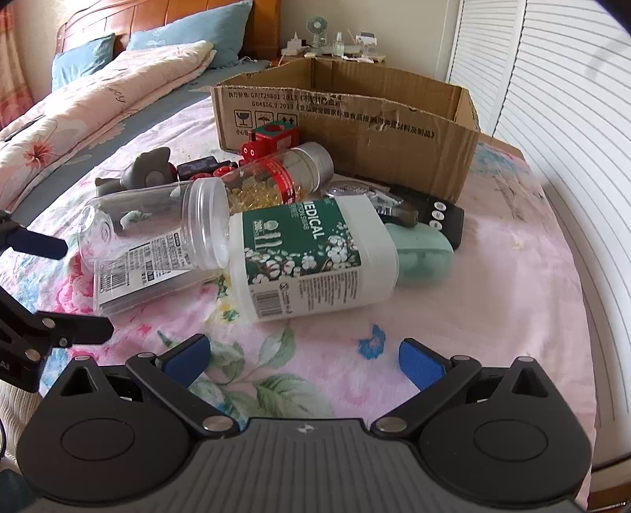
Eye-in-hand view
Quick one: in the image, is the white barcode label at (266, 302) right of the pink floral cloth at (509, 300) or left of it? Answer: Left
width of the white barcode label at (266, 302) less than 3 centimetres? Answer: Yes
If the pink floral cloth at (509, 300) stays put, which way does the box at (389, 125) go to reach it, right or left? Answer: Right
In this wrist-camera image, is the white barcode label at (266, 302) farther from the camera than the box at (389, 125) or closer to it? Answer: Closer
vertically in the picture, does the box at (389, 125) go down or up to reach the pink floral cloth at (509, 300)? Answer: Down
